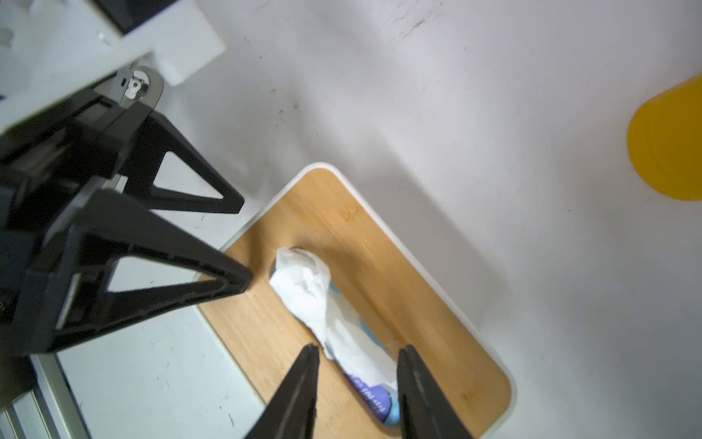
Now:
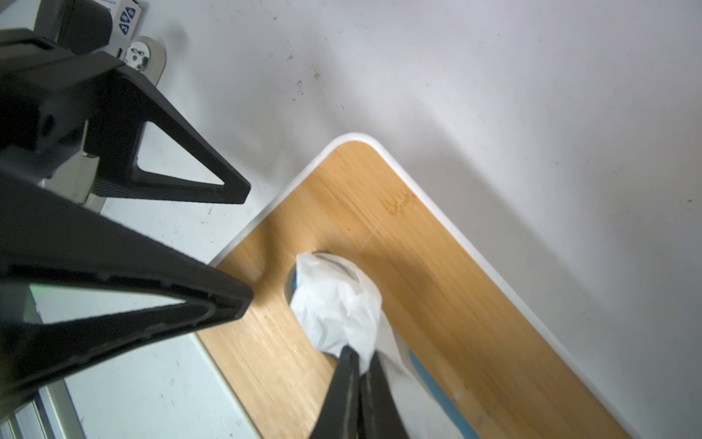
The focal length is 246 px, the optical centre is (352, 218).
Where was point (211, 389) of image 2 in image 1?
[203, 370]
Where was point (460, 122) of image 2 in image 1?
[408, 148]
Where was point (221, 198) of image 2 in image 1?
[220, 209]
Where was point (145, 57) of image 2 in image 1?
[144, 84]
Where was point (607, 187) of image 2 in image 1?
[513, 199]
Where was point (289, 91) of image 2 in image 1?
[272, 118]
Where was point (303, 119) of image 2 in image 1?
[284, 141]
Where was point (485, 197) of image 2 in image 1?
[426, 206]
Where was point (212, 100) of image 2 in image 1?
[205, 123]
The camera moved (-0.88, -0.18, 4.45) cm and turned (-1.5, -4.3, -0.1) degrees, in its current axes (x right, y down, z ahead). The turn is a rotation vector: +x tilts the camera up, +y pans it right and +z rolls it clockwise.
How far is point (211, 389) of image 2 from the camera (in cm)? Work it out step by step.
Match in image 1: (203, 370)
Lens distortion: small, but non-square pixels can throw off triangulation
Depth: about 18.6 cm
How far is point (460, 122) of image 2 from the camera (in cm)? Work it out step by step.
Match in image 1: (408, 148)
Lens distortion: small
Corrected for the turn = (408, 148) rotated by (1.5, 4.3, 0.1) degrees = (428, 140)
Shift in x = 428 - 460 = -32 px
Pixels from centre = 428 - 352 = 76 px
Depth = (focal length * move right - pixels from centre * move ahead) / shift = (246 * (-0.88) - 76 * 4.45) / (-32) = (-216.48 - 338.2) / (-32) = -554.68 / (-32) = 17.3 cm
